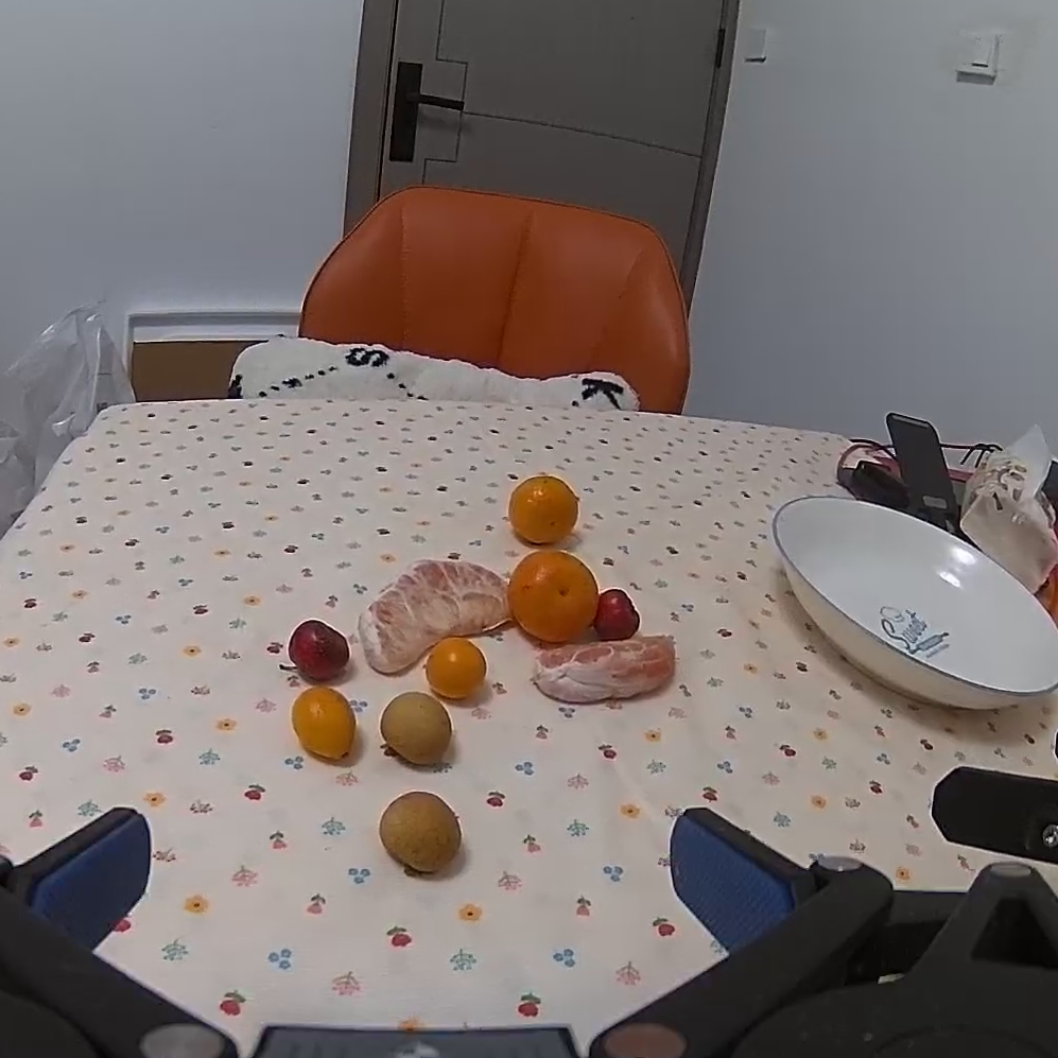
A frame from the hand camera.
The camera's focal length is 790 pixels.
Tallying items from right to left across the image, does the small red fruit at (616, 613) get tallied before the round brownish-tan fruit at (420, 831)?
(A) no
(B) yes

B

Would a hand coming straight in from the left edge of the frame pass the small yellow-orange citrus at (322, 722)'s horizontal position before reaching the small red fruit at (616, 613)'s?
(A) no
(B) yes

B

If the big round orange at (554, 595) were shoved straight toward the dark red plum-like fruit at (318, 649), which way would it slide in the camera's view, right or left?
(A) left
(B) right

A

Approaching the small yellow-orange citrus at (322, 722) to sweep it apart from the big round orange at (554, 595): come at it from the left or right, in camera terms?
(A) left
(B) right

B

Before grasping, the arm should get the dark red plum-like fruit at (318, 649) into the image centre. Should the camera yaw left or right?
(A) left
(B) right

A

